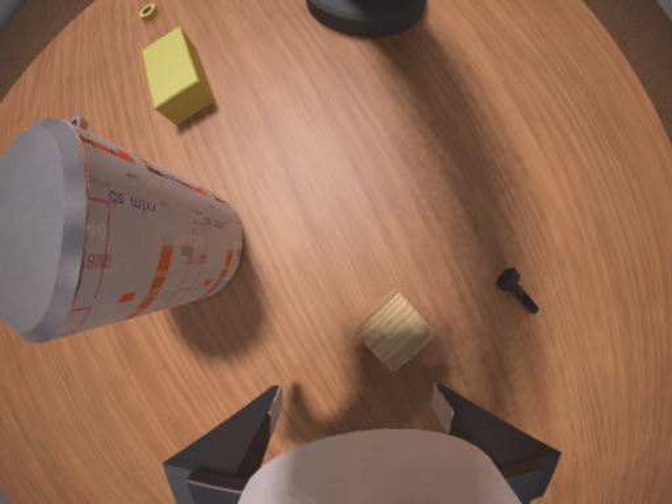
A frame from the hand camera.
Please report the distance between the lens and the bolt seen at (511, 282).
~151 mm
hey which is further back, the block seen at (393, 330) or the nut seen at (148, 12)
the nut
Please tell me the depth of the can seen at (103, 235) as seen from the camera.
~58 mm
